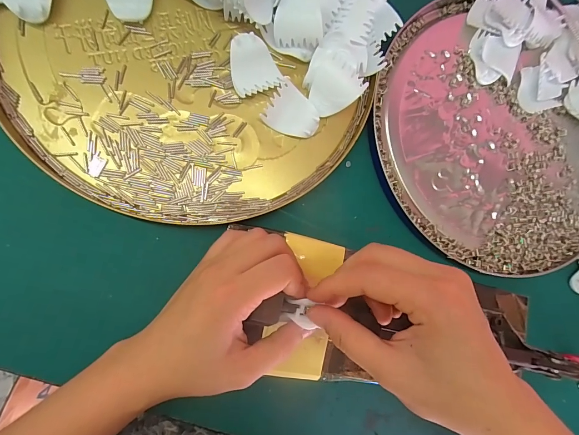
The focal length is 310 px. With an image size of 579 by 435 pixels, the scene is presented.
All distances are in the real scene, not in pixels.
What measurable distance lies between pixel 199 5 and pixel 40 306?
1.967ft

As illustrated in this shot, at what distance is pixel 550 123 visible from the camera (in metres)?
0.309

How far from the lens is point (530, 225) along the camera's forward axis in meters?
0.292

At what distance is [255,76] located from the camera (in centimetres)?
25.7

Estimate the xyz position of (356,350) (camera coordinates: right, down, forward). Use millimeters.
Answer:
(37, 74, 175)

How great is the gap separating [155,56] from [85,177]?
0.362 ft

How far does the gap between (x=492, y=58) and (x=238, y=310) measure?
0.315 m

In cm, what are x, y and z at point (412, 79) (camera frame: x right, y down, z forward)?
(11.3, -12.6, 28.8)

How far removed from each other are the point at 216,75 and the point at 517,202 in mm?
294

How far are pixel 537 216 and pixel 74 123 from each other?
0.404 meters

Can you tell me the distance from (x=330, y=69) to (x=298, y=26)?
4.3 cm

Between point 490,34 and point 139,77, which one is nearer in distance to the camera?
point 139,77

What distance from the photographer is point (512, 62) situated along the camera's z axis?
11.67 inches

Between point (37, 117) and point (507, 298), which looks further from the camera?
point (507, 298)

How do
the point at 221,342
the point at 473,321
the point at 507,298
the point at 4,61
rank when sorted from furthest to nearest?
the point at 507,298 → the point at 4,61 → the point at 221,342 → the point at 473,321

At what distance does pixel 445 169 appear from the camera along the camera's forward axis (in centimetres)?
28.5

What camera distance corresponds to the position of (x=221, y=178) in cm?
25.1

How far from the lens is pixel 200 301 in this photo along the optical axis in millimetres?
186

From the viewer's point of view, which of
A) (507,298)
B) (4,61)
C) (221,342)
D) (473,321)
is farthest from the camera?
(507,298)

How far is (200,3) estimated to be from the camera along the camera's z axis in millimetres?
258

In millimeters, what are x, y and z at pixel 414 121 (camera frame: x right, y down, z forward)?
(113, -86, 282)

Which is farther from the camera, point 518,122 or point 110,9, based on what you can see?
point 518,122

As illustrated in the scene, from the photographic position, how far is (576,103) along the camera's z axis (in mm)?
307
